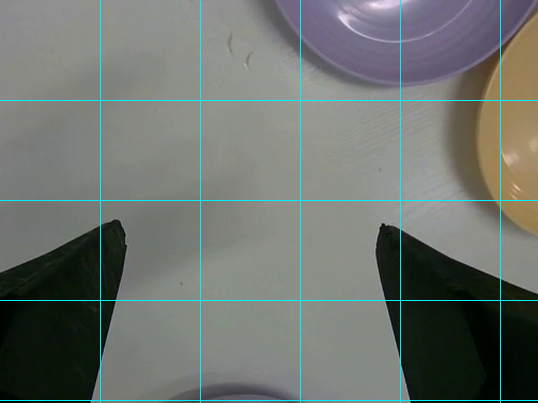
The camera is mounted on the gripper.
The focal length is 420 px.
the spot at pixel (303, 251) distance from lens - 34 centimeters
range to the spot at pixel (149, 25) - 28 centimeters
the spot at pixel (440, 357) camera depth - 10 centimeters
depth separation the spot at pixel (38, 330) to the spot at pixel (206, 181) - 22 centimeters
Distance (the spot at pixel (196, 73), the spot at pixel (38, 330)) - 23 centimeters
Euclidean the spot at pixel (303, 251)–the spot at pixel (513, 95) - 20 centimeters
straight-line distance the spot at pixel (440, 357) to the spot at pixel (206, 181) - 24 centimeters
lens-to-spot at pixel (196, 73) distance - 29 centimeters
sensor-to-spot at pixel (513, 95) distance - 31 centimeters
